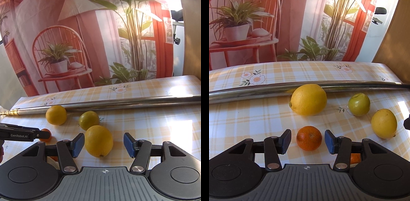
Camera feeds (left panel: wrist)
**What's the camera's distance to the green fruit near 89,120?**
251 millimeters

**For this image, determine the depth of point 57,43.**
632 millimeters

**Nearer to camera: the pole near 140,102, or point 163,69?**
The pole near 140,102

**Tell me whether point 80,91 is closer to the camera than point 85,47.**
Yes

**For this image, is point 161,125 less than 300 millimeters away from the camera?**
Yes

**In terms of distance to the camera, which is greater: point 124,49 or point 165,135?**
Point 124,49

**What's the straight distance from the pole near 140,102 over to the green fruit near 89,120?**
132 millimeters

